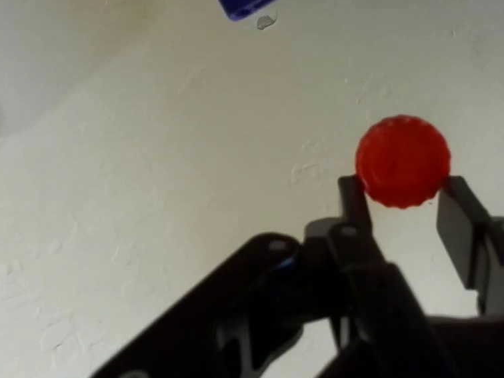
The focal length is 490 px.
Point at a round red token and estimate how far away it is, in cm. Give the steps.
Pixel: (403, 159)
Edges: (382, 120), (423, 201)
Size in the image = sqrt((423 - 382)^2 + (201 - 120)^2) = 91 px
Actual size ≈ 3.0 cm
Distance from the camera = focal length * actual size / size in the image = 490 * 3.0 / 91 = 16.2 cm
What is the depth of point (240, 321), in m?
0.096
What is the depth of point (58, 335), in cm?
38.8
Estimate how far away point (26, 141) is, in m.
0.364
